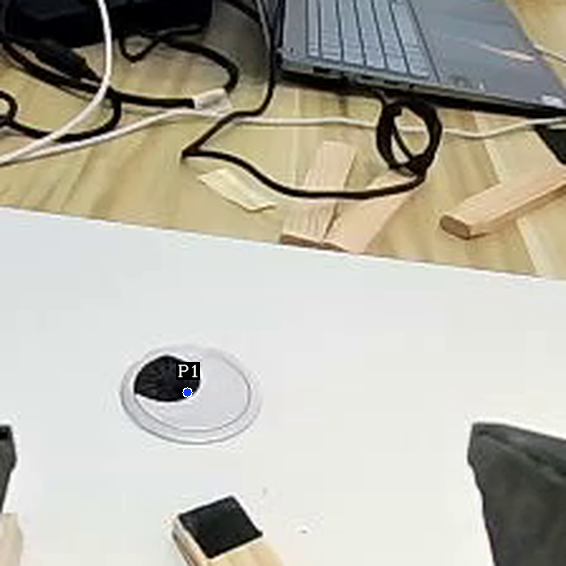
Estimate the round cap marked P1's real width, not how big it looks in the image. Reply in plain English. Something like 5.5 cm.
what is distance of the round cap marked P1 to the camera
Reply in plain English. I'd say 30.8 cm.
